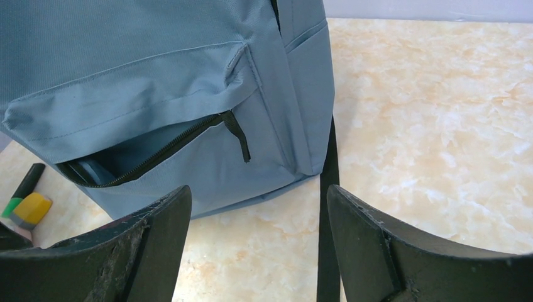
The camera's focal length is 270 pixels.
1. Along the approach vector, what's the offset from the TCP to the bag at pixel x=165, y=94? [inches] Just the number.
5.1
2. What's the spacing between the jaw tips and the black shoulder strap at pixel x=328, y=286? [inches] Just the number.
8.7
3. Is the gripper currently to the right of the bag at pixel x=165, y=94, so that it must move left? Return a boolean.
true
